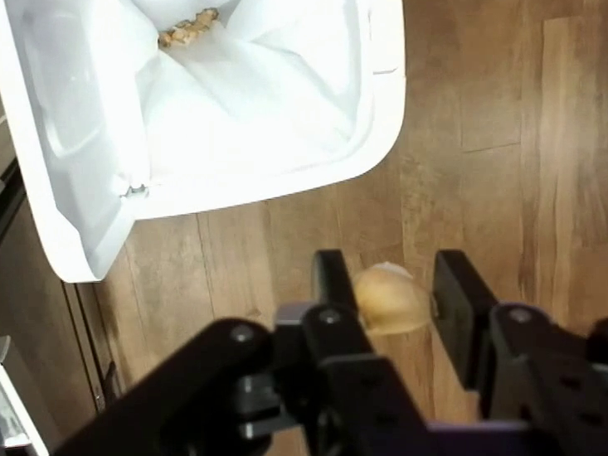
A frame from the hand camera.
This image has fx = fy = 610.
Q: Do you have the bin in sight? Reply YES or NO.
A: YES
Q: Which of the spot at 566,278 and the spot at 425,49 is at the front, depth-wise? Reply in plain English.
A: The spot at 425,49 is closest.
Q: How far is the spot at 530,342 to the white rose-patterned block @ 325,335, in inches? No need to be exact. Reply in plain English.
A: I can't answer that: there isn't a white rose-patterned block in the photo.
